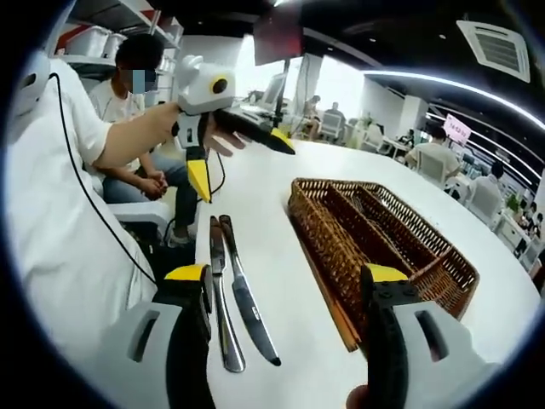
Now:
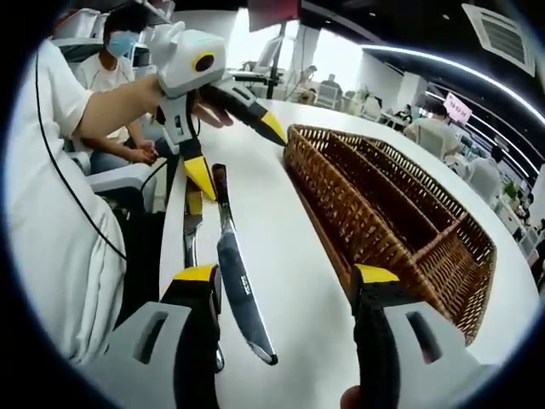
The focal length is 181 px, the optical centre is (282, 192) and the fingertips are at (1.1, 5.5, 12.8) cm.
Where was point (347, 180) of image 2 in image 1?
[340, 231]
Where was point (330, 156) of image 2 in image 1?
[329, 203]
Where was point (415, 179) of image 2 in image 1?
[403, 221]
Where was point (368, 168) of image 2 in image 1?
[359, 218]
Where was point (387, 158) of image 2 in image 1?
[379, 203]
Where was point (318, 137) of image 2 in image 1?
[318, 187]
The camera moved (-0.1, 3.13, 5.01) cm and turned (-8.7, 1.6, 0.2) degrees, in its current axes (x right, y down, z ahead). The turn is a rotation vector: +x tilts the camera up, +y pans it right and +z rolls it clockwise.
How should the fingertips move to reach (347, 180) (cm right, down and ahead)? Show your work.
In image 1: (340, 231)
Lens distortion: too large to triangulate
Depth ≈ 26.0 cm
Right of the camera ≈ 9.9 cm
Down from the camera ≈ -1.8 cm
Offset = (right, down, depth) - fingertips = (9.9, -1.8, 26.0) - (1.1, 5.5, 12.8) = (8.8, -7.3, 13.2) cm
Between the fingers? no
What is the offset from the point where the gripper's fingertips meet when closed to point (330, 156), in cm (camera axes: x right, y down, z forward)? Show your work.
In image 1: (329, 203)
Lens distortion: too large to triangulate
Depth ≈ 30.4 cm
Right of the camera ≈ 8.5 cm
Down from the camera ≈ -6.3 cm
Offset = (right, down, depth) - fingertips = (8.5, -6.3, 30.4) - (1.1, 5.5, 12.8) = (7.4, -11.8, 17.6) cm
Between the fingers? no
